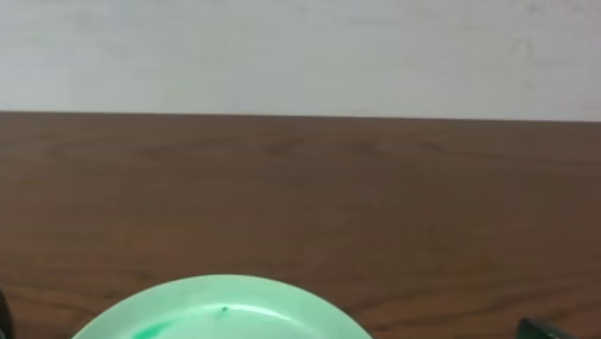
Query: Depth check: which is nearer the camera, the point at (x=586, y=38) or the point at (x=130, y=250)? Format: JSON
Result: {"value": "point at (x=130, y=250)"}
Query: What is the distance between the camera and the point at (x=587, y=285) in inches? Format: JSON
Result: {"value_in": 14.9}
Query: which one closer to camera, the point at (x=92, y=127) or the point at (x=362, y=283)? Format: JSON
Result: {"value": "point at (x=362, y=283)"}
